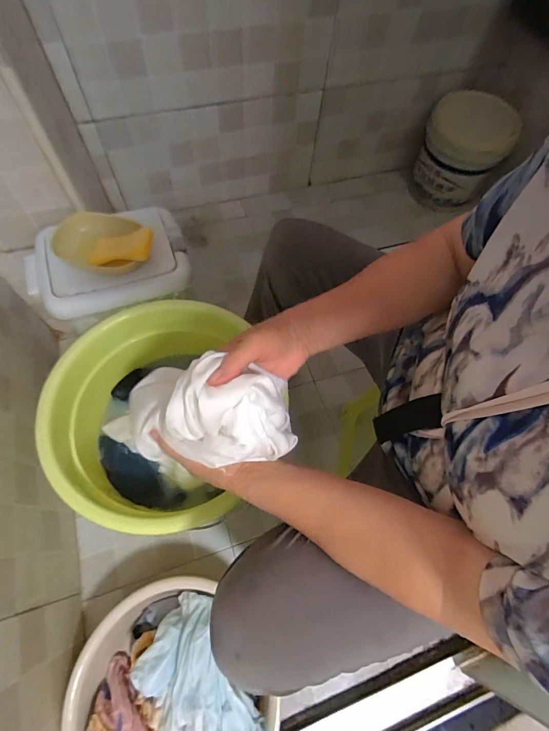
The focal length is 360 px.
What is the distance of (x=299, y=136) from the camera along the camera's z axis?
1.06 metres

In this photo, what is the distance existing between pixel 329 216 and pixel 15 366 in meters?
0.97

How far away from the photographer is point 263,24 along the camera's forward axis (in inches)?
31.21

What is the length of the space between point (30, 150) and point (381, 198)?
1024 millimetres

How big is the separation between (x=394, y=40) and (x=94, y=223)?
34.45 inches

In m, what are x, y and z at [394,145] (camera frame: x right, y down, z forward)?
(0.390, -0.713, 1.161)

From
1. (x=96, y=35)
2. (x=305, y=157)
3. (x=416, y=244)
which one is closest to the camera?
(x=416, y=244)

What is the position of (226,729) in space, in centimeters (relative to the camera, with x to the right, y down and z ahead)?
(-7.1, 53.7, 52.8)

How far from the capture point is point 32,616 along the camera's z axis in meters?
0.53

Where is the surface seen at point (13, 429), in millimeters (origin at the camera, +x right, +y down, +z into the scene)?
(-442, 108, 606)

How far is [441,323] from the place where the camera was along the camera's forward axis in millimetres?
386

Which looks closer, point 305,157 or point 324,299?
point 324,299

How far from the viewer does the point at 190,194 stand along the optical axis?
1.10m

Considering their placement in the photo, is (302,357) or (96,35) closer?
(302,357)

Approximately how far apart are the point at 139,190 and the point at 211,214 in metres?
0.22

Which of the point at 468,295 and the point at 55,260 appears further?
the point at 55,260

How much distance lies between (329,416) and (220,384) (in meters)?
0.60

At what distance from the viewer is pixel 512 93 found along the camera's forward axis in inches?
40.10

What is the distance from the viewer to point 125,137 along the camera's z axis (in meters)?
0.92

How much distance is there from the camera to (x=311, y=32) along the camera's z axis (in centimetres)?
82.4

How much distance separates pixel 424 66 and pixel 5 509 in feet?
4.51

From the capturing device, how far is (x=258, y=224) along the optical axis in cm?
112.0

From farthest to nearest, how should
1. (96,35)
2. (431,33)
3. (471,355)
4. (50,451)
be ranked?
1. (431,33)
2. (96,35)
3. (50,451)
4. (471,355)
